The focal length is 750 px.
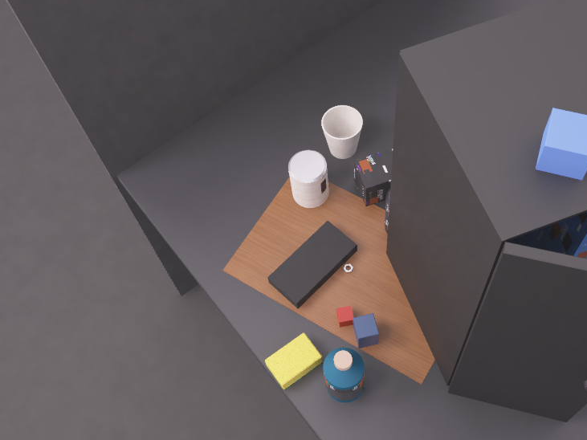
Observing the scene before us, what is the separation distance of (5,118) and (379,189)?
160.3cm

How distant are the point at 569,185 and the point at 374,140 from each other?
0.778m

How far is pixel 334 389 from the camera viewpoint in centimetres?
126.9

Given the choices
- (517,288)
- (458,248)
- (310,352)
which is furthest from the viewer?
(310,352)

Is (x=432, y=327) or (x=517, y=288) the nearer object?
(x=517, y=288)

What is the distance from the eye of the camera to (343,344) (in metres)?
1.386

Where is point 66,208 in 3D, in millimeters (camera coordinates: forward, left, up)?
(2369, 714, 37)

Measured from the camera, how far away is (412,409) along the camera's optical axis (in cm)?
132.2

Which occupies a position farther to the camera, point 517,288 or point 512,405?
point 512,405

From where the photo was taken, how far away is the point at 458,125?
87.5cm

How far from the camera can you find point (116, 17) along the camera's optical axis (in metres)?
1.284

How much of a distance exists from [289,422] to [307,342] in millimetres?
729

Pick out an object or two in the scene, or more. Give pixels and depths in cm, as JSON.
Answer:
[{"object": "block", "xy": [568, 144], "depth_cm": 79.3}, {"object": "box", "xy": [312, 264], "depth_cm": 143.1}, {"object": "sponge", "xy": [294, 361], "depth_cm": 133.8}, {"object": "cup", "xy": [342, 127], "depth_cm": 156.7}]

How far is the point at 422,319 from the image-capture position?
4.402 feet

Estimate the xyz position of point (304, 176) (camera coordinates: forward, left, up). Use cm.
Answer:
(142.7, -2.1, 8.3)

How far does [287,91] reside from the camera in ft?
5.444

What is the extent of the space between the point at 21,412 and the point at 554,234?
160.4 cm

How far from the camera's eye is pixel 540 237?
3.616ft
